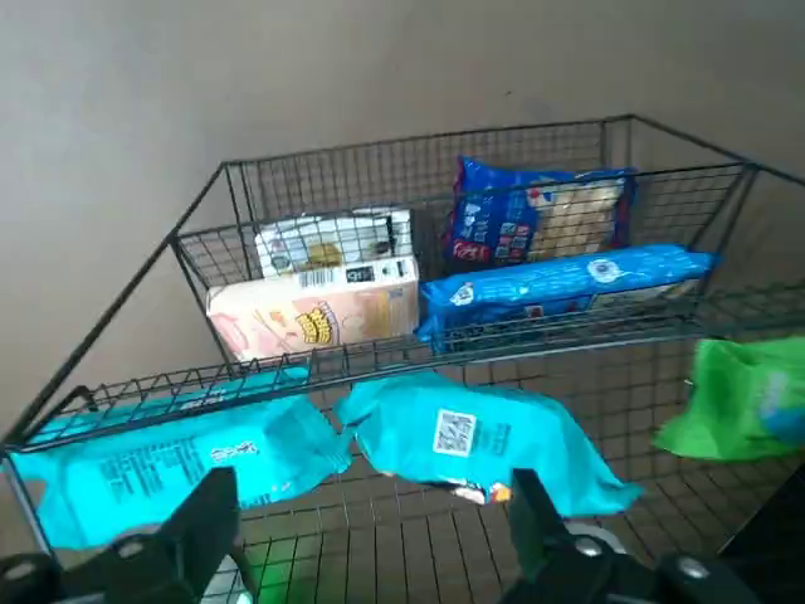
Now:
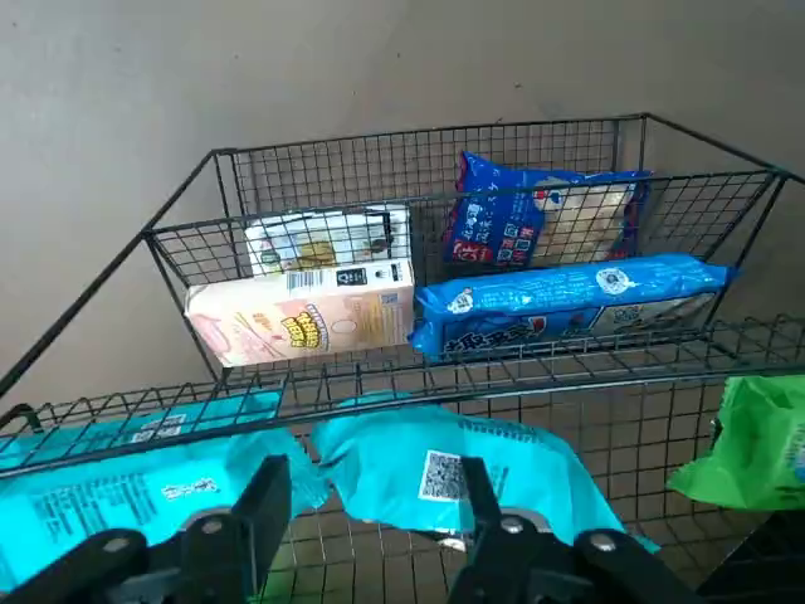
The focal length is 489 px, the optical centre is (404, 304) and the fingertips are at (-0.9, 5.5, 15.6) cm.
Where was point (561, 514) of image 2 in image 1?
[558, 466]
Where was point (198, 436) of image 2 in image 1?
[243, 400]
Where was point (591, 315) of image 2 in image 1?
[584, 302]
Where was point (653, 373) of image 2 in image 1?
[634, 335]
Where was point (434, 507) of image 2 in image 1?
[447, 459]
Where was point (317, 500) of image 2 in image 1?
[341, 465]
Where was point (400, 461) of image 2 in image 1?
[416, 420]
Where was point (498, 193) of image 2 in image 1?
[494, 193]
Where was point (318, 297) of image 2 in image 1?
[330, 294]
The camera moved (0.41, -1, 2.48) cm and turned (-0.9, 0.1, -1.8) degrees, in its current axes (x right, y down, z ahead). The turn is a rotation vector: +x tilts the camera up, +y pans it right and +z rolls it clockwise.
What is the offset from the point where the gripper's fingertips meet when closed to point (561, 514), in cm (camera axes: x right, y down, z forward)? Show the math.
In image 1: (558, 466)
Lens distortion: small
Without the rotation = (558, 466) rotated by (0.9, -0.1, 1.8) degrees = (551, 462)
Disparity in y = 462 - 514 = -52 px
Pixels from centre = 462 - 304 = 158 px
Depth = (focal length * move down - pixels from centre * move ahead) / disparity = (489 * (-1) - 158 * 2.48) / (-52) = (-489 - 391.84) / (-52) = -880.84 / (-52) = 16.9 cm
Right of the camera = (x - centre x) * depth / focal length = (561 - 404) * 16.9 / 489 = 5.4 cm
Down from the camera = (y - centre y) * depth / focal length = (514 - 304) * 16.9 / 489 = 7.3 cm
From the fingertips = (right, down, depth) - fingertips = (5.4, 7.3, 16.9) - (-0.9, 5.5, 15.6) = (6.3, 1.8, 1.3) cm
Between the fingers? no
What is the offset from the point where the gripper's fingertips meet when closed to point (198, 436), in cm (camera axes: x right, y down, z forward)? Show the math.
In image 1: (243, 400)
Lens distortion: small
Without the rotation = (243, 400) rotated by (0.9, -0.1, 1.8) degrees = (240, 387)
Disparity in y = 387 - 436 = -49 px
Pixels from centre = 387 - 304 = 83 px
Depth = (focal length * move down - pixels from centre * move ahead) / disparity = (489 * (-1) - 83 * 2.48) / (-49) = (-489 - 205.84) / (-49) = -694.84 / (-49) = 14.2 cm
Right of the camera = (x - centre x) * depth / focal length = (198 - 404) * 14.2 / 489 = -6.0 cm
Down from the camera = (y - centre y) * depth / focal length = (436 - 304) * 14.2 / 489 = 3.8 cm
From the fingertips = (right, down, depth) - fingertips = (-6.0, 3.8, 14.2) - (-0.9, 5.5, 15.6) = (-5.1, -1.7, -1.4) cm
Between the fingers? no
